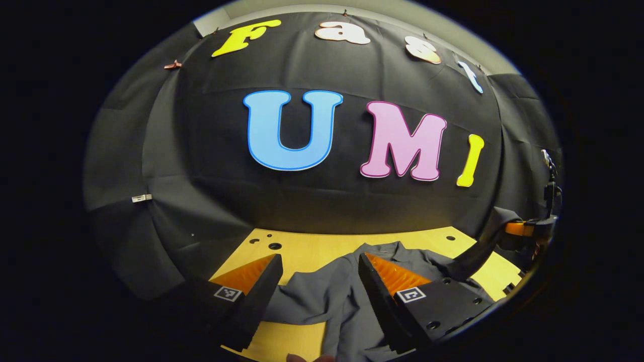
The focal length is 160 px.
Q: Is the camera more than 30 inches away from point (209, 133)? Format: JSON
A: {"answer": false}
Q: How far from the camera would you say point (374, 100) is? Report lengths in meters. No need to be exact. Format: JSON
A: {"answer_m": 0.47}
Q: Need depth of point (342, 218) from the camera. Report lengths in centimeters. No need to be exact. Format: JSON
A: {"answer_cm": 65}
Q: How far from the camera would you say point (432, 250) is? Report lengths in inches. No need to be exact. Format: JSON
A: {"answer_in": 20}
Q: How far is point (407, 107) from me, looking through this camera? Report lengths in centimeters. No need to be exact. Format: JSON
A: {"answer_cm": 48}
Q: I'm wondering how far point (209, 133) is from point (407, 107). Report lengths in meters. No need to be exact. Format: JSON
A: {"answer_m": 0.75}
